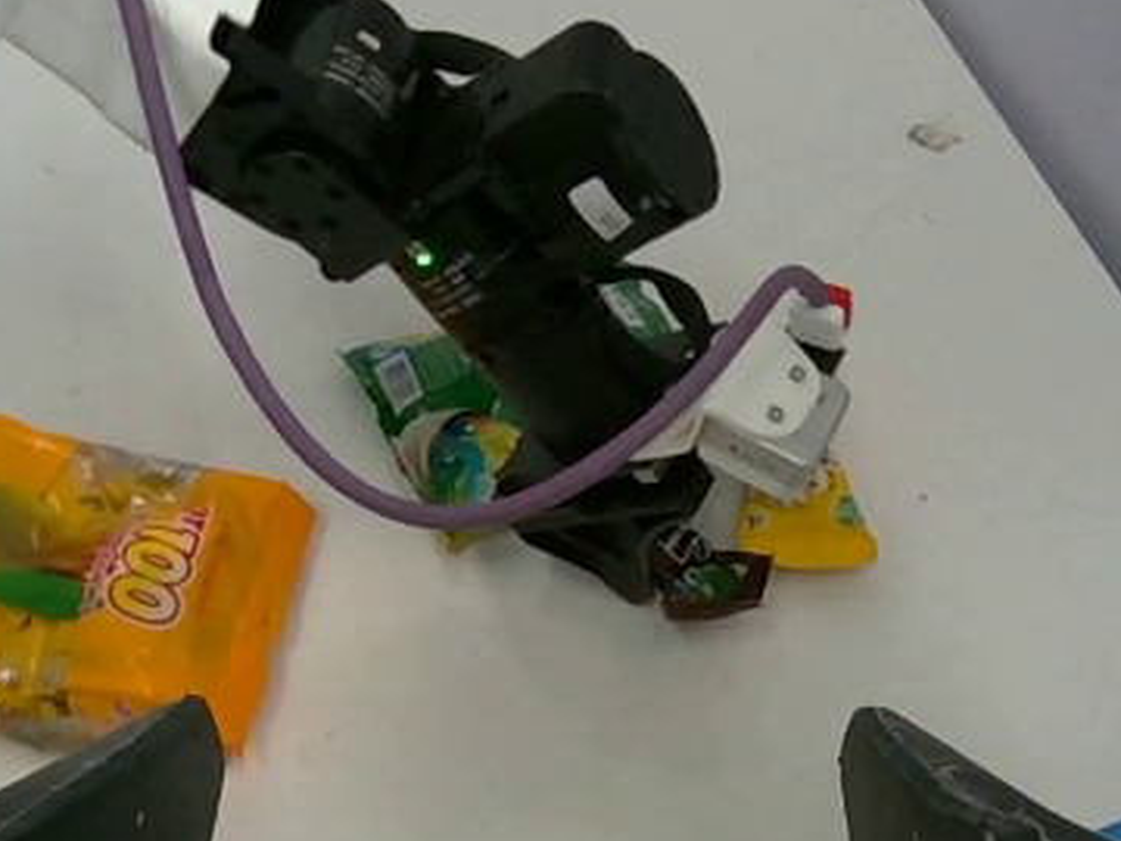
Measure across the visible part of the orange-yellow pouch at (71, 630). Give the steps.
True size ~ 13.7 cm
Opposite edges: (44, 746), (114, 449)
Size in the image = sqrt((114 - 44)**2 + (746 - 449)**2) = 305 px
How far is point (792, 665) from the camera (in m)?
0.56
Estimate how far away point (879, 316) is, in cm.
66.8
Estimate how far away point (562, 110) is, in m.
0.36
